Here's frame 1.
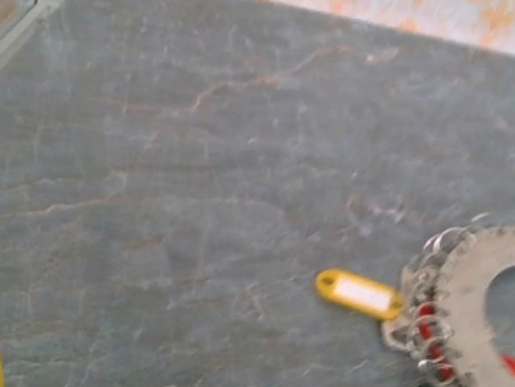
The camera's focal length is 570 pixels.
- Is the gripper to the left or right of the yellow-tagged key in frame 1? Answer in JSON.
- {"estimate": "left"}
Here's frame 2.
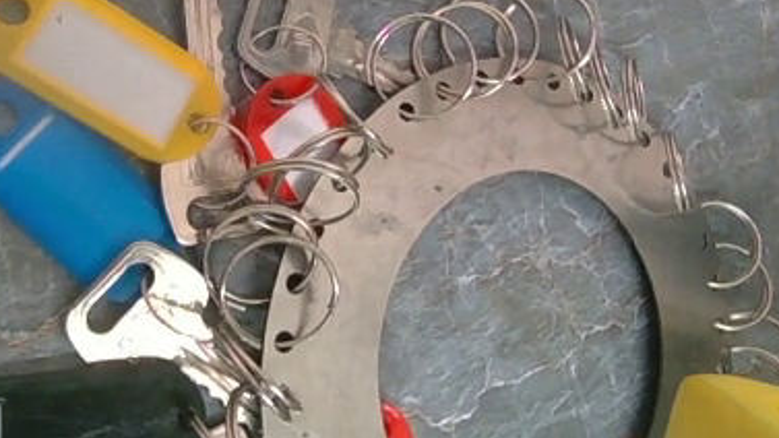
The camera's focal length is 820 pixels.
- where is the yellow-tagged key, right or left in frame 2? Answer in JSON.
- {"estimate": "left"}
